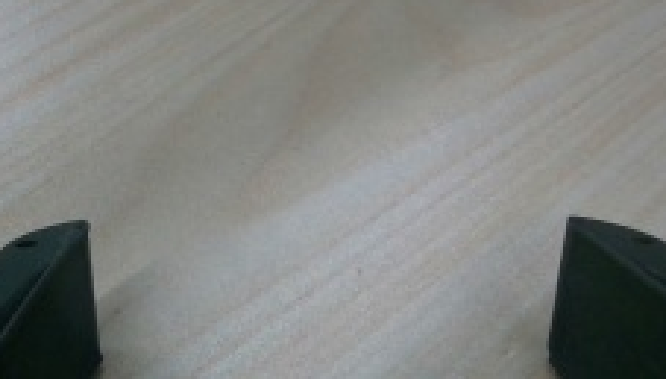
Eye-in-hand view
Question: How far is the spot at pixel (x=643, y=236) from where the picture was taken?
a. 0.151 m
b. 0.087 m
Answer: b.

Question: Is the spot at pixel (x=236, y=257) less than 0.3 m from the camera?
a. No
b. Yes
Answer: b.

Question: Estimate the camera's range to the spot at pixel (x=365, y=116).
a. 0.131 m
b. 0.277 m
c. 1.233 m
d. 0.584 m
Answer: a.

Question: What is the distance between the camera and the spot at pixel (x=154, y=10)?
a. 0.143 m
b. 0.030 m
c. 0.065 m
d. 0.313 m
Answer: a.

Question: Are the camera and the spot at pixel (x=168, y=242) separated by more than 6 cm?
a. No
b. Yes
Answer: b.

